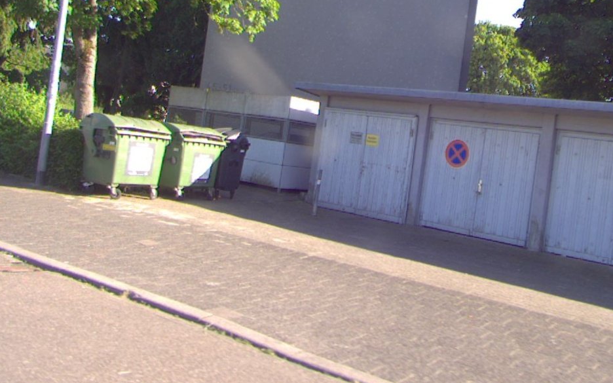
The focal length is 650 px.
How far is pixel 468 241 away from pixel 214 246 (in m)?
5.76

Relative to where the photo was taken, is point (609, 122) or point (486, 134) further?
point (486, 134)

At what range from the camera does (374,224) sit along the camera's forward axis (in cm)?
1360

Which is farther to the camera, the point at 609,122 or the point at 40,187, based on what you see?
the point at 40,187

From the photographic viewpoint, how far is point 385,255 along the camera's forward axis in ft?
32.1

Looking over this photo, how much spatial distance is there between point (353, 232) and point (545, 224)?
145 inches

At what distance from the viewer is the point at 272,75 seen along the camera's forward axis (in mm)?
26673

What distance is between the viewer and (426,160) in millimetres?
13746

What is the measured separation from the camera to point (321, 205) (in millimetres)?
15321

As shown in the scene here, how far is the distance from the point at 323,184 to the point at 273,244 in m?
6.21

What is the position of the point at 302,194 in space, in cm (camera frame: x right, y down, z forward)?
(-6, 6, 1736)

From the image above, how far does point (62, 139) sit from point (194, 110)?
650 cm

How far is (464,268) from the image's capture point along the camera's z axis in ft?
31.0

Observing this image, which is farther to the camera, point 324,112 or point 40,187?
point 324,112

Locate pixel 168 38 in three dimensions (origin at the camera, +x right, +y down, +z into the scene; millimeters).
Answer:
(-8240, -8990, 40467)

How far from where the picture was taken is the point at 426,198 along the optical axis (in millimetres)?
13807

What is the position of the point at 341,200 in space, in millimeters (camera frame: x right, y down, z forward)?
(848, 188, 14987)

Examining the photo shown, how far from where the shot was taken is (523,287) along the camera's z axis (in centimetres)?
835

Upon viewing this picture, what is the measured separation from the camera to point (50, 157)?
497 inches

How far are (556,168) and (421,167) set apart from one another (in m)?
2.96

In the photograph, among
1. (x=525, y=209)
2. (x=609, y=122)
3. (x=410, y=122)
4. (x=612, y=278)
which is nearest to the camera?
(x=612, y=278)

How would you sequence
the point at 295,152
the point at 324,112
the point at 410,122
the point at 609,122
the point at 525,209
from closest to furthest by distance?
1. the point at 609,122
2. the point at 525,209
3. the point at 410,122
4. the point at 324,112
5. the point at 295,152

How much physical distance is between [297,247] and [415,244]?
2.94 meters
